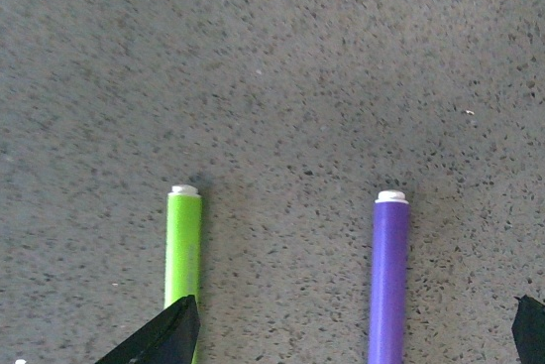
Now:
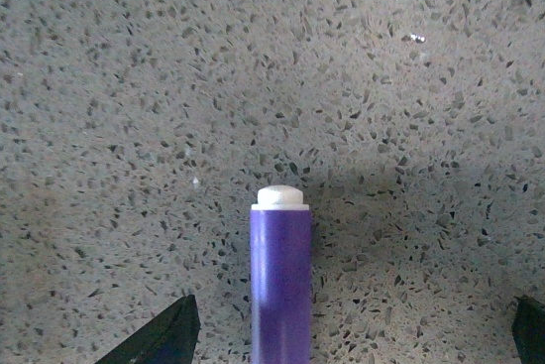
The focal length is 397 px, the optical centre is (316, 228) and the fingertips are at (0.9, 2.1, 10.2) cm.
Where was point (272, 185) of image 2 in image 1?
[386, 190]
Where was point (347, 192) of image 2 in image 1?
[428, 197]
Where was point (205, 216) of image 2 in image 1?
[343, 208]
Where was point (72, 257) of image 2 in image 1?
[260, 230]
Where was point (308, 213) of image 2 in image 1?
[408, 206]
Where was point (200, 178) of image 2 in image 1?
[341, 186]
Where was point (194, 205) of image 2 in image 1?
[336, 201]
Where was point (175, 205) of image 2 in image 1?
[325, 201]
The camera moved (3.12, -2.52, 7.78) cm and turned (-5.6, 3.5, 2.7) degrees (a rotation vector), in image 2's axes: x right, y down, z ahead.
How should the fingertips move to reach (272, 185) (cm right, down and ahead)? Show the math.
Match in image 1: (386, 190)
Lens distortion: small
With the camera's turn undone = (386, 190) rotated by (5.6, -3.5, -2.7) degrees = (359, 148)
Shift in x = 359 - 272 = 87 px
Pixels from centre = 359 - 316 = 43 px
Depth = (focal length · move right - pixels from centre · move ahead) / shift = (397 · 3.12 - 43 · 7.78) / 87 = (1238.64 - 334.54) / 87 = 904.1 / 87 = 10.4 cm
Right of the camera = (x - centre x) · depth / focal length = (272 - 316) · 10.4 / 397 = -1.2 cm
Down from the camera = (y - centre y) · depth / focal length = (185 - 228) · 10.4 / 397 = -1.1 cm
Offset = (right, down, depth) - fingertips = (-1.2, -1.1, 10.4) - (0.9, 2.1, 10.2) = (-2.1, -3.2, 0.2) cm
Between the fingers? no
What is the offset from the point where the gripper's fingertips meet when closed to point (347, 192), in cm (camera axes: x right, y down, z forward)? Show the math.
Match in image 1: (428, 197)
Lens distortion: small
With the camera's turn undone = (428, 197) rotated by (5.6, -3.5, -2.7) degrees = (401, 154)
Shift in x = 401 - 347 = 54 px
Pixels from centre = 401 - 316 = 85 px
Depth = (focal length · move right - pixels from centre · move ahead) / shift = (397 · 3.12 - 85 · 7.78) / 54 = (1238.64 - 661.3) / 54 = 577.34 / 54 = 10.7 cm
Right of the camera = (x - centre x) · depth / focal length = (347 - 316) · 10.7 / 397 = 0.8 cm
Down from the camera = (y - centre y) · depth / focal length = (192 - 228) · 10.7 / 397 = -1.0 cm
Offset = (right, down, depth) - fingertips = (0.8, -1.0, 10.7) - (0.9, 2.1, 10.2) = (-0.1, -3.1, 0.5) cm
Between the fingers? no
